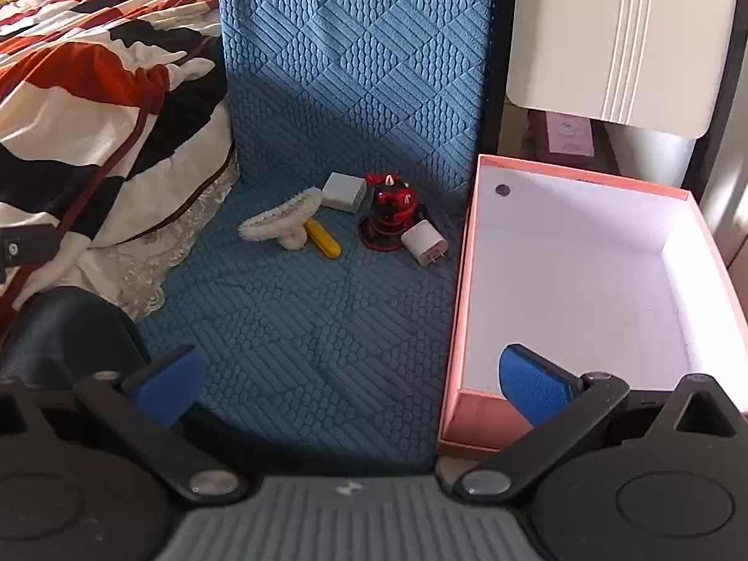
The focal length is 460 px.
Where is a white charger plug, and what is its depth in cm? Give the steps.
Pixel: (421, 242)
Edge pixels: (411, 227), (438, 258)
Apparent span = sqrt((438 - 411)^2 + (258 - 227)^2) = 41 px
True span: about 5.0 cm
Depth = focal length * true span / apparent span = 460 * 5.0 / 41 = 56.1 cm
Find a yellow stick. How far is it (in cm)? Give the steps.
Pixel: (324, 239)
Edge pixels: (304, 222), (339, 256)
Apparent span = sqrt((339 - 304)^2 + (256 - 222)^2) = 49 px
True span: about 6.3 cm
Depth = focal length * true span / apparent span = 460 * 6.3 / 49 = 59.1 cm
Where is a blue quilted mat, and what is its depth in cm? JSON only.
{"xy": [294, 301], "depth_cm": 53.9}
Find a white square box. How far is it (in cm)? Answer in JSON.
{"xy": [344, 192], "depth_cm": 62.3}
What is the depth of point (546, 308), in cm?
51.6
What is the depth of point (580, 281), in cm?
54.4
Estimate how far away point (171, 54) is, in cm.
58.6
